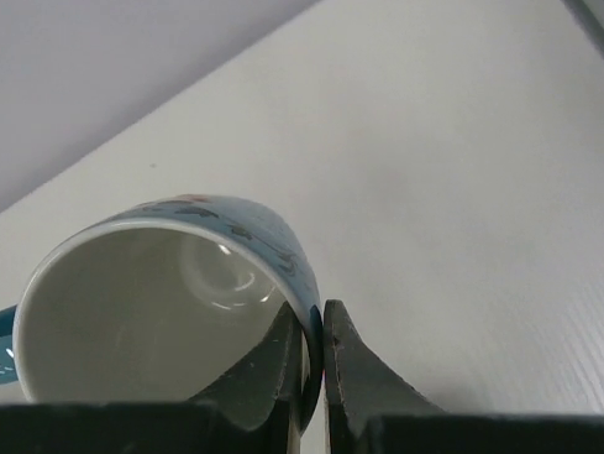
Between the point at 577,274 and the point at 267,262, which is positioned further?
the point at 577,274

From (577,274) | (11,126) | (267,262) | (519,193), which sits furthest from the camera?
(11,126)

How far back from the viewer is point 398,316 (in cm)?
29.3

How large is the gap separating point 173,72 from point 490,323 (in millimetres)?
298

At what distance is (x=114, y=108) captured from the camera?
0.401 meters

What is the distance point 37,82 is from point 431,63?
0.272m

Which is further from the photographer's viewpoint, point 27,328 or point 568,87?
point 568,87

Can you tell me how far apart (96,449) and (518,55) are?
325mm

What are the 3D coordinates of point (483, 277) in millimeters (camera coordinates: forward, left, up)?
(278, -107, -30)

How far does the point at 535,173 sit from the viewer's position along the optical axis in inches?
10.93

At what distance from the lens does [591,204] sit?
0.861 feet

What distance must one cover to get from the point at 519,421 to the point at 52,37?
36.5cm

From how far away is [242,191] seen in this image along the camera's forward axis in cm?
35.4

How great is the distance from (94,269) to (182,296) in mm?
44

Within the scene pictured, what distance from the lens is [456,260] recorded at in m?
0.286

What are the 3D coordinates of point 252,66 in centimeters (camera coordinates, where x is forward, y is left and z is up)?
(37.1, 3.7, 12.1)

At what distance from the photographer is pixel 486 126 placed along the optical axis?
29.4cm

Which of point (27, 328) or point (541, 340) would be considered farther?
point (541, 340)

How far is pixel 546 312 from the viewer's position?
261 mm

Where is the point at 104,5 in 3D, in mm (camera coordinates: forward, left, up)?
(316, 125, 140)

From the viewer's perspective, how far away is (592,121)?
271 mm

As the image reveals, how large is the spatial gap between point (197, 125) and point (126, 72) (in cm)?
6.3

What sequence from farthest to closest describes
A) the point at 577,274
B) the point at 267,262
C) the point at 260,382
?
the point at 577,274
the point at 267,262
the point at 260,382
